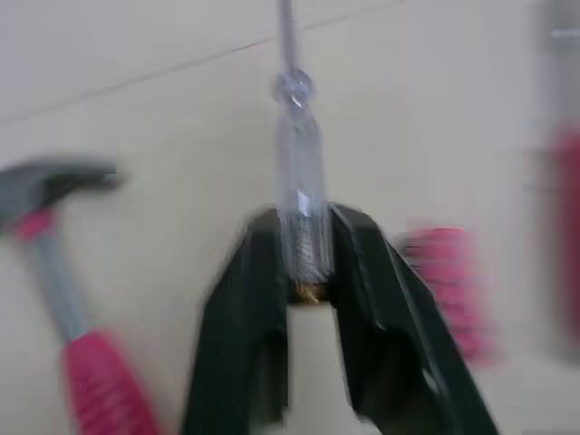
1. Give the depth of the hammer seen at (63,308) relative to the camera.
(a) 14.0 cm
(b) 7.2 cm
(a) 14.0 cm
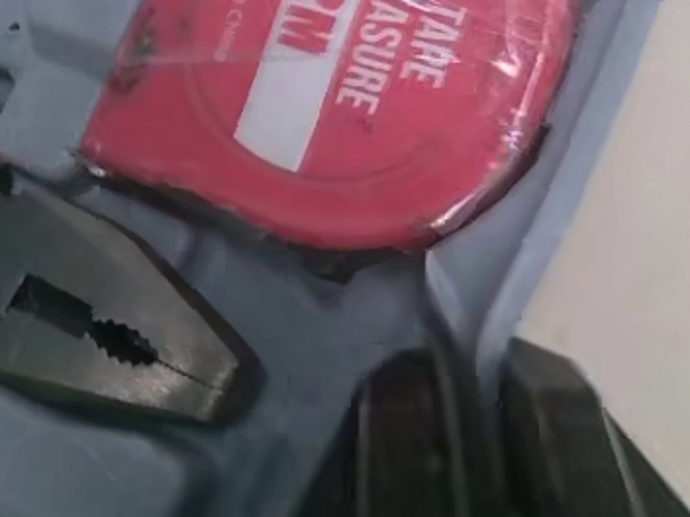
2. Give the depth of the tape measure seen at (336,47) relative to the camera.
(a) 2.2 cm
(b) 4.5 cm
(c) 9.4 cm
(c) 9.4 cm
